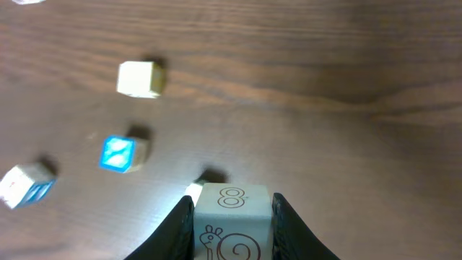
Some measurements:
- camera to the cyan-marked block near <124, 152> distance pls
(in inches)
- approx. 9.1 inches
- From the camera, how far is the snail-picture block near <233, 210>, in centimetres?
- approx. 8.4 centimetres
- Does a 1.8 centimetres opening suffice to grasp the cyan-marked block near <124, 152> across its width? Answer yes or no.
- no
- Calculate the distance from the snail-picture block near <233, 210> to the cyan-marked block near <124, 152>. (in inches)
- approx. 7.1 inches
